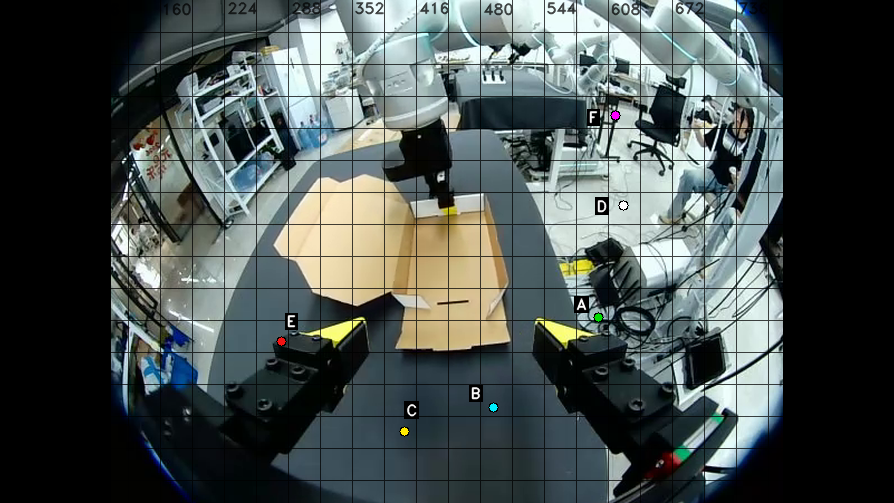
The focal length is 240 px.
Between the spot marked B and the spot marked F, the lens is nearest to the spot marked B.
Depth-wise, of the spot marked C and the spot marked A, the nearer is the spot marked C.
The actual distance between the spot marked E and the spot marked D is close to 2.074m.
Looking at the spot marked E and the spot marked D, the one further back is the spot marked D.
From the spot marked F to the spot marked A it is 1.945m.
